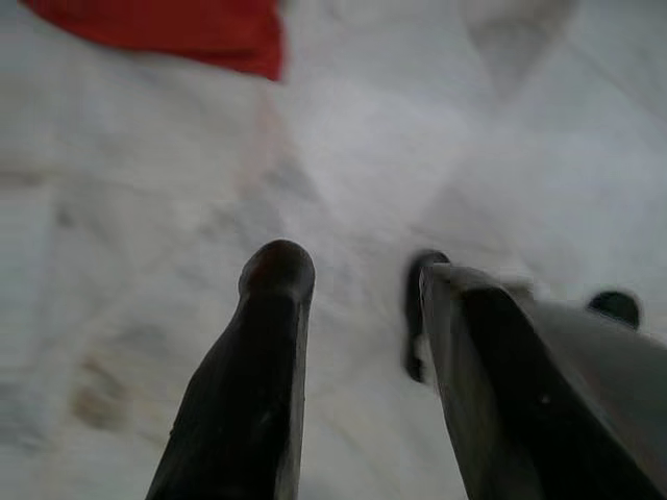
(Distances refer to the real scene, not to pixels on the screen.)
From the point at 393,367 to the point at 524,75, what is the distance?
48.5 centimetres

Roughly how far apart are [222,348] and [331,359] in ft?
2.00

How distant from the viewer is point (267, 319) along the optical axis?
6.9cm

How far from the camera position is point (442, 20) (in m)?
0.63

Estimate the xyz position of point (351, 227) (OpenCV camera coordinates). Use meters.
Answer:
(0.024, -0.031, 0.641)

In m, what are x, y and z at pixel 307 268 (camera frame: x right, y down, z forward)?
(-0.006, 0.004, 0.094)

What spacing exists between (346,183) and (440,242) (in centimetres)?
16.6

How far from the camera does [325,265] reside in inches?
25.43

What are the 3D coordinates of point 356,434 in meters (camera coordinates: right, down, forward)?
(0.034, 0.293, 0.663)

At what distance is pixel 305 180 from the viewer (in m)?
0.64

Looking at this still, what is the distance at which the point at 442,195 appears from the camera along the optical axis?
2.091ft

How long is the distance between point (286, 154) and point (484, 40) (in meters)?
0.34

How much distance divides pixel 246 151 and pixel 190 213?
5.04 inches

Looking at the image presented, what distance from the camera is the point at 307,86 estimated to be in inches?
24.99

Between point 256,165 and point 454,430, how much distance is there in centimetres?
59.5

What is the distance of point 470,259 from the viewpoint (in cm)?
64.3

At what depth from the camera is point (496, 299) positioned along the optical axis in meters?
0.07

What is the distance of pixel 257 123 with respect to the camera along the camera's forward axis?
0.64 meters
